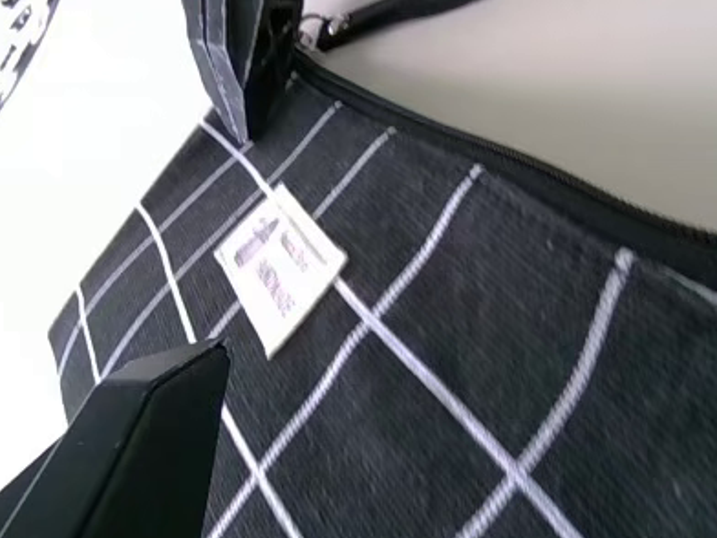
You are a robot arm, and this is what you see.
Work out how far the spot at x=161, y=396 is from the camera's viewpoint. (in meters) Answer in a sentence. The spot at x=161, y=396 sits 0.079 meters from the camera.
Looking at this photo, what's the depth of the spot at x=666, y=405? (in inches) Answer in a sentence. The spot at x=666, y=405 is at a depth of 3.3 inches.
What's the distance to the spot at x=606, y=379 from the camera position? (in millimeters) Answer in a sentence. The depth of the spot at x=606, y=379 is 93 millimeters.
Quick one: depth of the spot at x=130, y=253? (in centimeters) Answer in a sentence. From the viewpoint of this photo, the spot at x=130, y=253 is 22.7 centimeters away.
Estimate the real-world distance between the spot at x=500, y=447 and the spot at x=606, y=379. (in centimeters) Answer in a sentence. Going straight from the spot at x=500, y=447 to the spot at x=606, y=379 covers 1.9 centimeters.
